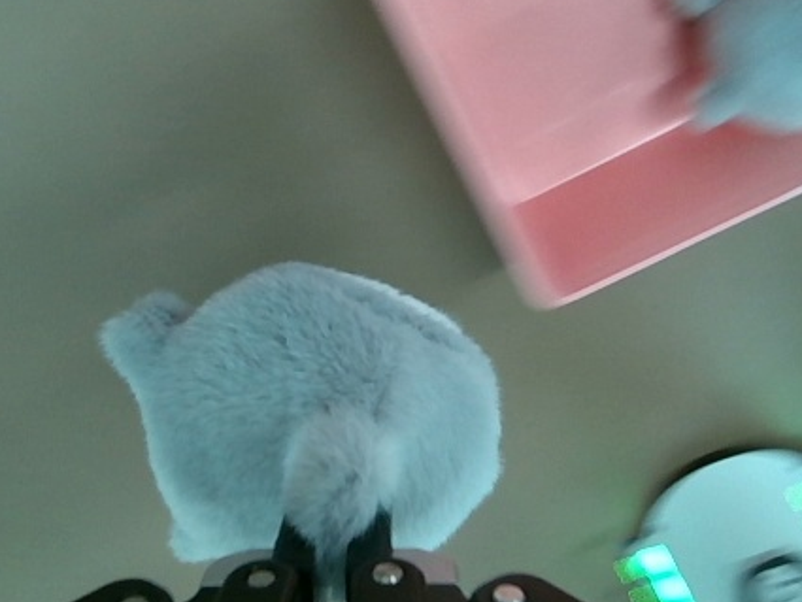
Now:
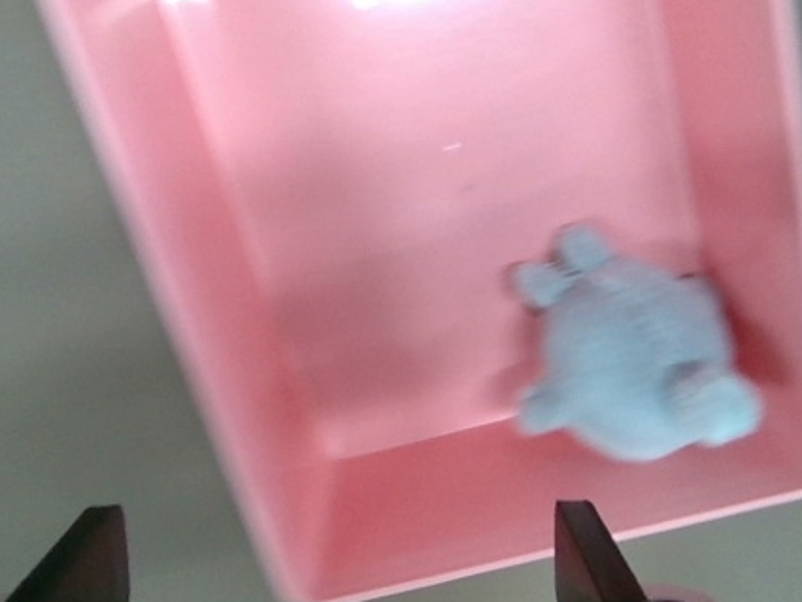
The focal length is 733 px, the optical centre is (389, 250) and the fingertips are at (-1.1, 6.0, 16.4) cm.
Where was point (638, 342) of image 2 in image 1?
out of view
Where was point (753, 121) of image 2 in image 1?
out of view
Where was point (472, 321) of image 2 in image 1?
[630, 47]
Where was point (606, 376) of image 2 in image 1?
[779, 55]
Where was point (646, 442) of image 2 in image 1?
out of view
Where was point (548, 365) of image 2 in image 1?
[718, 62]
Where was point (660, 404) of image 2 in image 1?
out of view
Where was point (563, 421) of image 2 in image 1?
[738, 109]
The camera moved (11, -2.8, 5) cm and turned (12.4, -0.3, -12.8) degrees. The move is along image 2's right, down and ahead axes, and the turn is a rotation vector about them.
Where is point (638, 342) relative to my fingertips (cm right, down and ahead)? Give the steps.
In image 1: out of view, so can't triangulate
Depth by eye ~ 31.3 cm
Right of the camera = (x - centre x) * depth / focal length = (638 - 389) * 31.3 / 733 = 10.6 cm
Down from the camera = (y - centre y) * depth / focal length = (342 - 250) * 31.3 / 733 = 3.9 cm
Offset = (right, down, depth) - fingertips = (10.6, 3.9, 31.3) - (-1.1, 6.0, 16.4) = (11.7, -2.1, 14.9) cm
Would the fingertips close on that exact spot? no
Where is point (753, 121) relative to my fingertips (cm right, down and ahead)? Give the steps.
In image 1: out of view, so can't triangulate
Depth by eye ~ 28.2 cm
Right of the camera ~ 14.2 cm
Down from the camera ~ -5.0 cm
Offset = (right, down, depth) - fingertips = (14.2, -5.0, 28.2) - (-1.1, 6.0, 16.4) = (15.3, -11.0, 11.8) cm
Would the fingertips close on that exact spot? no
